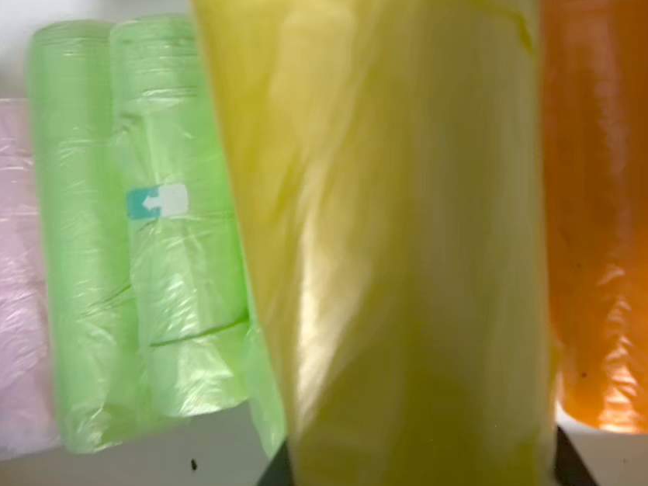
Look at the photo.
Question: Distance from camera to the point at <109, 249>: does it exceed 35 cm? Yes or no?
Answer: No

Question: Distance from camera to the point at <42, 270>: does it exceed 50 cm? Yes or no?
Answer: No

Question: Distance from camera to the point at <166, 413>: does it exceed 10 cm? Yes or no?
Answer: Yes

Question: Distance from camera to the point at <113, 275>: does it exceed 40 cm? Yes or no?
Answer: No

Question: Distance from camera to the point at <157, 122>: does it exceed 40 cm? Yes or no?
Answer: No

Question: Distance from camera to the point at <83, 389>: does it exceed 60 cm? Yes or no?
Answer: No

